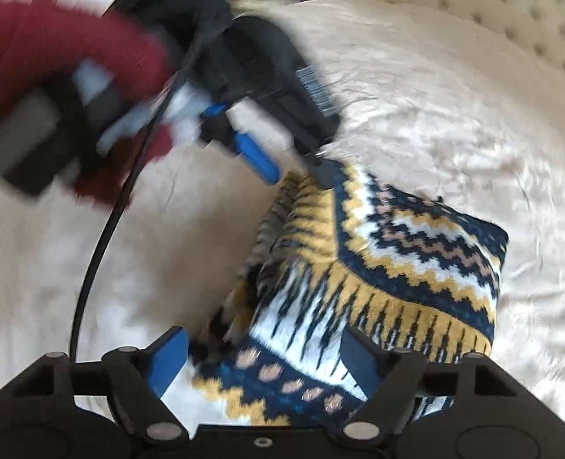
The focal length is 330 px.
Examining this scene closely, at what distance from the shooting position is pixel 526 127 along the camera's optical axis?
569 mm

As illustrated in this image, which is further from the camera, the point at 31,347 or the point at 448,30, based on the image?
the point at 448,30

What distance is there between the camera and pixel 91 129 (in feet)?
0.390

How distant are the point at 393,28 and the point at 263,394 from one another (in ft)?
3.589

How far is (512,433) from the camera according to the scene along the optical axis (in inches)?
1.77

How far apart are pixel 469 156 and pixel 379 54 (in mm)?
387

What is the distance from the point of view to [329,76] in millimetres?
534

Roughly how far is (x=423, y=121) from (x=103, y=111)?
1.562ft

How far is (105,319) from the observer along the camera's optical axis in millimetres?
212

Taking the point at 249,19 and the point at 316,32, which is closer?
the point at 249,19

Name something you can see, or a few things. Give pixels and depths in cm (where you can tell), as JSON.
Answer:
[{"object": "embroidered bedspread", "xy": [462, 96], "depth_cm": 59.5}, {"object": "sweater", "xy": [404, 249], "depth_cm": 24.0}, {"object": "dark red glove", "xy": [36, 66], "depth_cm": 9.0}, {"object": "tufted headboard", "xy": [530, 2]}, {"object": "black cable", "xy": [95, 267]}]

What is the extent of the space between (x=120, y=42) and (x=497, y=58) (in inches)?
46.89

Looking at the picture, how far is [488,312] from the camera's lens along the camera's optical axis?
20.7 centimetres

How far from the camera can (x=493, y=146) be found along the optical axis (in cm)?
46.2

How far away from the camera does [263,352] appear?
0.171 meters

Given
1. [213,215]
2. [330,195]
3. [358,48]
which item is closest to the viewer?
[330,195]

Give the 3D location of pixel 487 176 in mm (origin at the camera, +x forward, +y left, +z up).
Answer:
(395, -281, 77)

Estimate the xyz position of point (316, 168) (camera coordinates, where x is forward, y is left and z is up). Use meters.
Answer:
(0.202, -0.021, 0.037)
